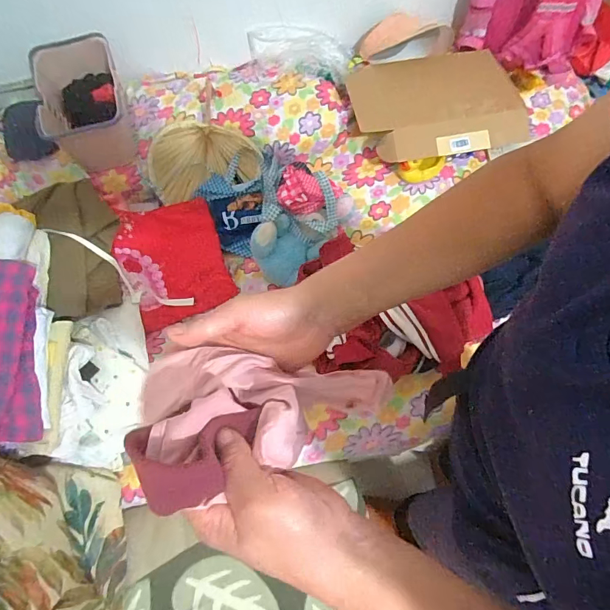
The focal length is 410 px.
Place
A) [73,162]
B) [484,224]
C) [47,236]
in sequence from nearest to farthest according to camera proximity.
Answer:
[484,224], [47,236], [73,162]

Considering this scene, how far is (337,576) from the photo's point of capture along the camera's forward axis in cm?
22.4

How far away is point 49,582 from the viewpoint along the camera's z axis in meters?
0.665

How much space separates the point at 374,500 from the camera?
1.158 m

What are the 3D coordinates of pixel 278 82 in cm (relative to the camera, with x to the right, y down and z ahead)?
(-7.3, -61.8, 113.4)

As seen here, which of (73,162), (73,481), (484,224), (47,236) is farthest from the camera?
(73,162)

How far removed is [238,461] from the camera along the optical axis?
0.793 ft

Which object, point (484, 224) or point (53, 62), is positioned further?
point (53, 62)

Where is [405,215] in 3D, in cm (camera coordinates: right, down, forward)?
(26.5, -23.7, 109.3)

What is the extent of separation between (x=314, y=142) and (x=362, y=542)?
3.497 feet

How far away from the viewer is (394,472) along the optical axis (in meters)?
1.164

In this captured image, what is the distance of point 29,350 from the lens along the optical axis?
0.739m

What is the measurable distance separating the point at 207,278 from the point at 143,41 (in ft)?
2.514

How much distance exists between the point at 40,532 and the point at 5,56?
1.177 m

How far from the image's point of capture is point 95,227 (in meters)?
0.979

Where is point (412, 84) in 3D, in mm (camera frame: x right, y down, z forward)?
(296, -607, 1129)

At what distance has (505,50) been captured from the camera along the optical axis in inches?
45.14

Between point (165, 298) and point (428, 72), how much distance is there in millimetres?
959

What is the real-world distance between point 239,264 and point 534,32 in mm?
982

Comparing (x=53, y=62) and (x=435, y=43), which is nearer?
(x=53, y=62)

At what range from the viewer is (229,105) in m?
1.114

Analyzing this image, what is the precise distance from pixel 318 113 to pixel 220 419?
1.050 metres

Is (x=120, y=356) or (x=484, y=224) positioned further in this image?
(x=120, y=356)
